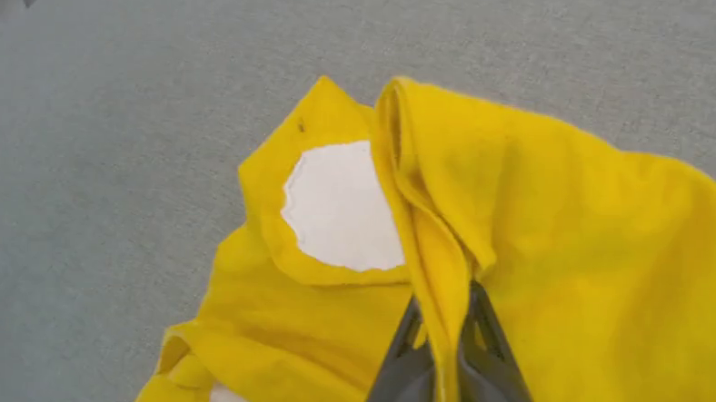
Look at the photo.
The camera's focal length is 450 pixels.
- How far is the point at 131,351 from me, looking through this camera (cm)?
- Maybe 23.2 cm.
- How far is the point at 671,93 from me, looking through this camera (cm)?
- Maybe 18.5 cm.
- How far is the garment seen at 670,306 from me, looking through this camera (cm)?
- Maybe 13.5 cm.
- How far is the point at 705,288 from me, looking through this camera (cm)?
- Maybe 13.1 cm.
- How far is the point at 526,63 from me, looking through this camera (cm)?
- Maybe 21.9 cm.
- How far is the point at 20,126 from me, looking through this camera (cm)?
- Maybe 35.4 cm.
